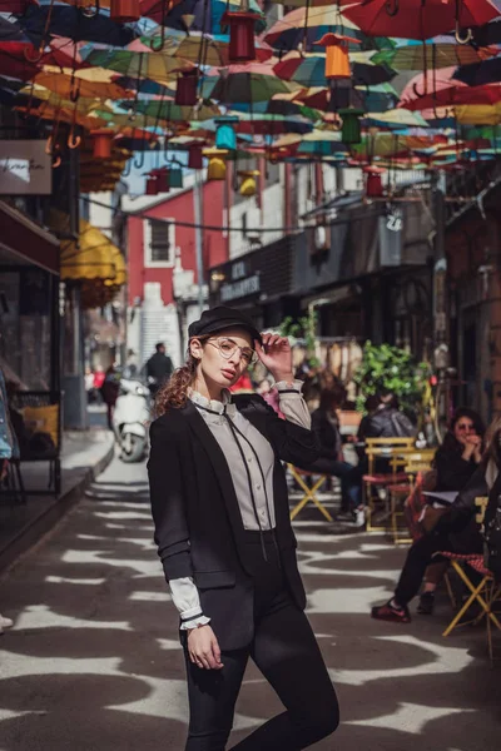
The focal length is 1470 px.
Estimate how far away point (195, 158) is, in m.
16.109
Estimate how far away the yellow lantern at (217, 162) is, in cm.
1566.4
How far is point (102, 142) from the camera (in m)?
15.438
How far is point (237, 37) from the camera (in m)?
9.016
